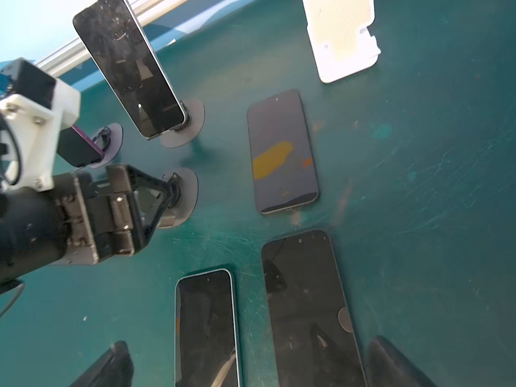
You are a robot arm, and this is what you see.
Explaining to a person looking back at the camera: is the dark phone @ (315,328) on their left or right relative to the light-edged phone @ (209,362)?
left
Starting at the light-edged phone @ (209,362) and applying the offset to the dark phone @ (315,328) twice, on which side of the dark phone @ (315,328) do you land, right or left?
right
